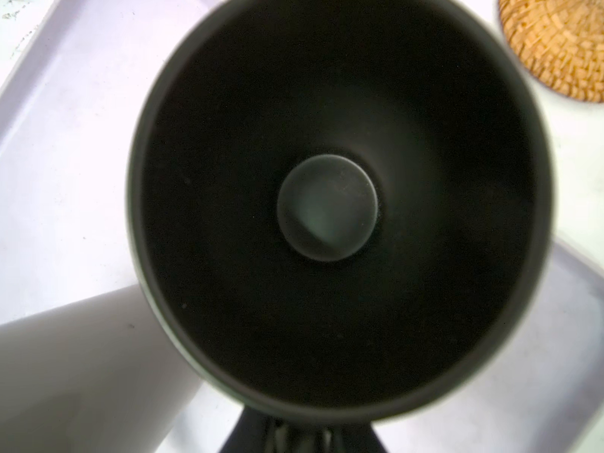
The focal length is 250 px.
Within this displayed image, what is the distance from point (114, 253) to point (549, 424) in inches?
10.76

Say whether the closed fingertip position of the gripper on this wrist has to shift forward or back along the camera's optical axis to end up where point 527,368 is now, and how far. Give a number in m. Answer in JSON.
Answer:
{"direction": "forward", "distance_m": 0.048}

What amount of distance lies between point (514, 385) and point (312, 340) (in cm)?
14.2

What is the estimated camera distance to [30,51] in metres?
0.16

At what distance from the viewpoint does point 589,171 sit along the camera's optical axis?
143mm

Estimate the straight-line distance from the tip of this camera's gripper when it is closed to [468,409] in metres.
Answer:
0.12

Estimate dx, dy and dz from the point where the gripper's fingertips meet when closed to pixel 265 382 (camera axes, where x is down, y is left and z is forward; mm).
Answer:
(-16, 8, -42)

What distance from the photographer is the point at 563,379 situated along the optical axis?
0.470ft

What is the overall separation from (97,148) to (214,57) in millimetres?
157

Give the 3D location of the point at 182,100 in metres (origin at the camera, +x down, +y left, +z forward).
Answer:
(-0.029, 0.029, 0.061)

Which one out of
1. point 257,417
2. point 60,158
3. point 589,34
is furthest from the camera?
point 60,158

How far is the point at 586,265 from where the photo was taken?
143 millimetres

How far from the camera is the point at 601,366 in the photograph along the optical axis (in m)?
0.14

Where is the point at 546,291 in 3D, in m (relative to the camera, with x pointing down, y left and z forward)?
(0.034, -0.136, 0.143)

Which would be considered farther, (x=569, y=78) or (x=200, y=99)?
(x=569, y=78)

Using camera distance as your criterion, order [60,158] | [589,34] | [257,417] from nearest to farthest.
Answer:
[257,417], [589,34], [60,158]

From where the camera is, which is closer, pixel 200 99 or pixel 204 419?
pixel 200 99

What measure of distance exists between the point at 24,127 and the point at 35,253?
0.08 m

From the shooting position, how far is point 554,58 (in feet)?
0.46

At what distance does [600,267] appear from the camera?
14.3 centimetres

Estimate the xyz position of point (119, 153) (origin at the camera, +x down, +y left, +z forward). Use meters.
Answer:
(-0.045, 0.121, 0.165)

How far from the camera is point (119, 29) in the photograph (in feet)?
0.54

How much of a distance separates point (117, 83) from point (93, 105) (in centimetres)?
2.2

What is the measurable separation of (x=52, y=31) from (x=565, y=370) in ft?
1.20

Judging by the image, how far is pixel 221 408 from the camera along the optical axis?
0.16m

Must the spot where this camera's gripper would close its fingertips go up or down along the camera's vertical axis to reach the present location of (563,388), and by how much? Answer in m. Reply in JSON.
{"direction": "down", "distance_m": 0.036}

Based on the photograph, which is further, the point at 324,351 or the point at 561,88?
the point at 561,88
